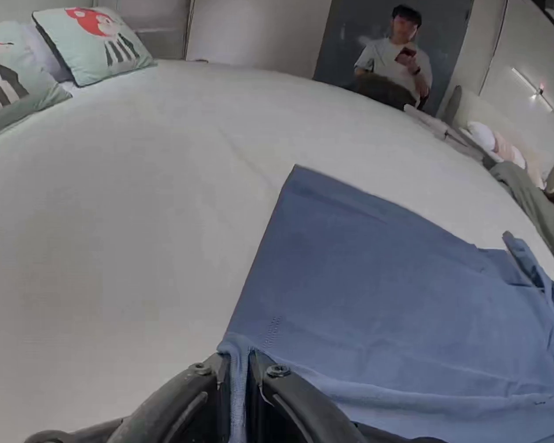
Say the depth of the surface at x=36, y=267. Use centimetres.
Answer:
Estimated at 12.6cm.
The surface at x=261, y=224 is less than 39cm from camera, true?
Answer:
yep
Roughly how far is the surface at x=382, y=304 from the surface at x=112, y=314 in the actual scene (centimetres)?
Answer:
Roughly 19.1cm.
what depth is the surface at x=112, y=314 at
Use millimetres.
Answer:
The depth is 123mm.
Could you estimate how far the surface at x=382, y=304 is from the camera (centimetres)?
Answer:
Looks like 17.7cm.
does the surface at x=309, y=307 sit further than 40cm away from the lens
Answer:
nope
